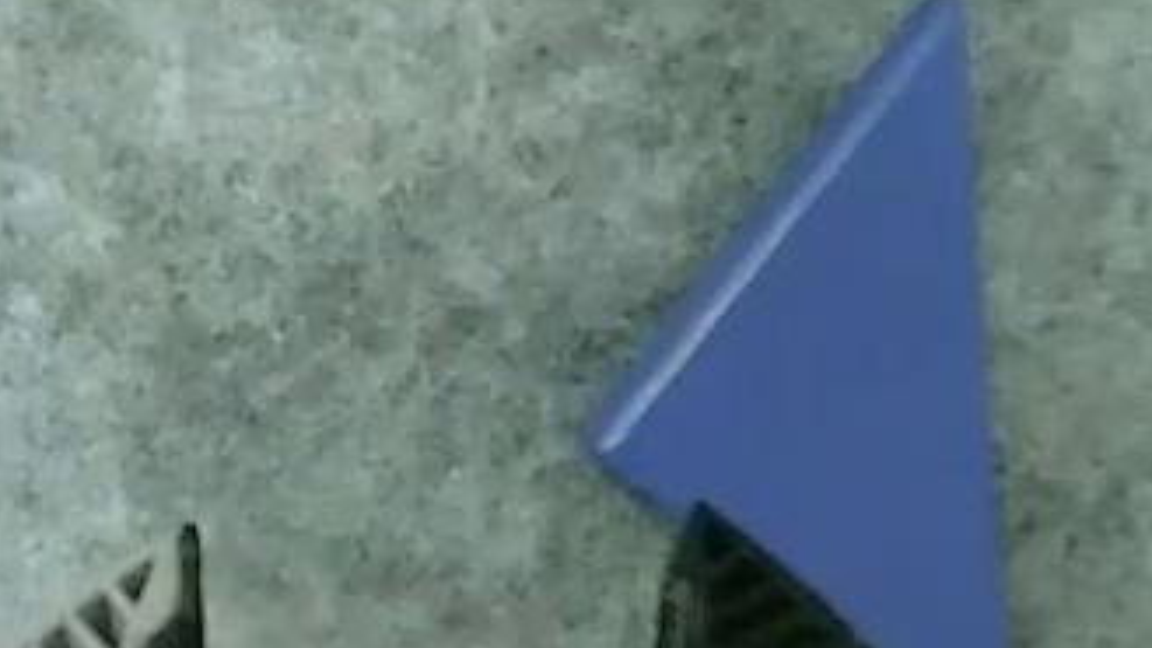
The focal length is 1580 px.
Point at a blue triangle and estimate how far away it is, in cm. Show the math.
Location: (810, 390)
Edge pixels: (605, 404), (985, 377)
Apparent size = sqrt((985 - 605)^2 + (404 - 377)^2) = 381 px
Real size ≈ 3.2 cm
Distance = focal length * real size / apparent size = 1580 * 3.2 / 381 = 13.3 cm
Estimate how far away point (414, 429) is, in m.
0.139
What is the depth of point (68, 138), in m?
0.133
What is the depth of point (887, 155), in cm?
13.1
